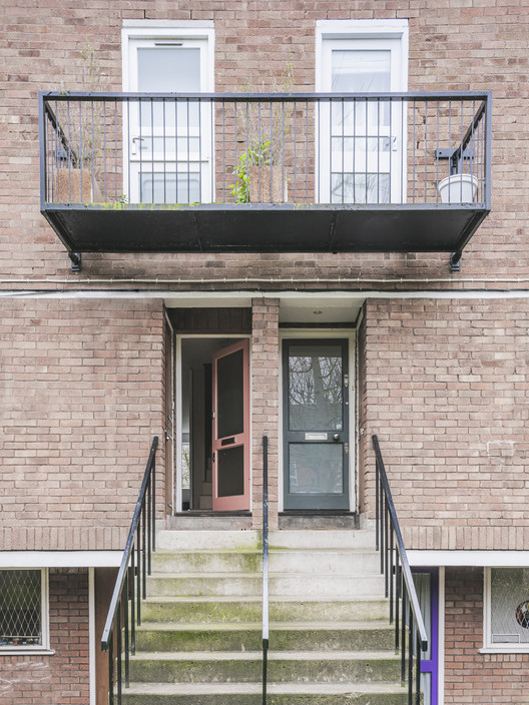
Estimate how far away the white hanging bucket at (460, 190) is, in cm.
582.4
